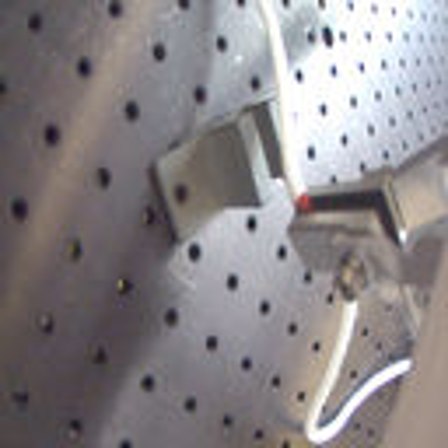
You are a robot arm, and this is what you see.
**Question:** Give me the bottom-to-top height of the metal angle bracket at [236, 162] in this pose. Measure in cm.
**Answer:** Approx. 2.8 centimetres

